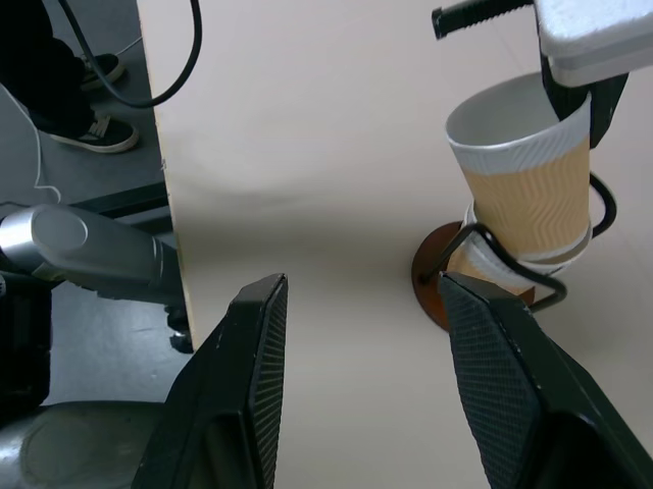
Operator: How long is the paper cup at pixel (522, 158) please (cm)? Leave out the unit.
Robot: 10.2
